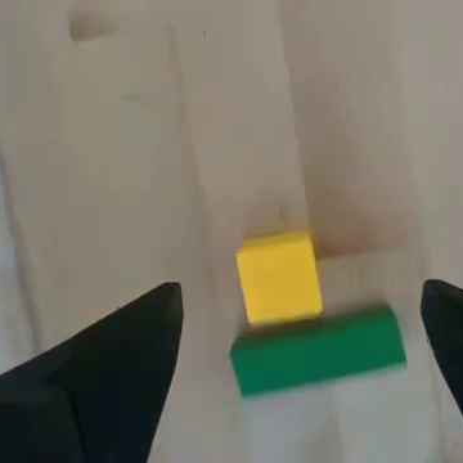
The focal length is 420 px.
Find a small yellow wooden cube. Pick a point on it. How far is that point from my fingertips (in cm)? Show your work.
Where the fingertips would meet: pixel (302, 298), depth ≈ 10.9 cm
Small yellow wooden cube: pixel (278, 275), depth ≈ 15.4 cm
Forward = object depth - fingertip depth = 15.4 - 10.9 = 4.5 cm
Right of the fingertips ≈ -0.5 cm
Down from the fingertips ≈ -0.1 cm
Total distance = sqrt(forward^2 + right^2 + down^2) = sqrt(4.5^2 + (-0.5)^2 + (-0.1)^2) = 4.5 cm
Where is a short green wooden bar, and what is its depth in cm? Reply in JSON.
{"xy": [318, 350], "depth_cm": 16.7}
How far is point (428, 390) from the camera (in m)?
0.183
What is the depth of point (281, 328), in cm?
18.1
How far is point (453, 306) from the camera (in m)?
0.089
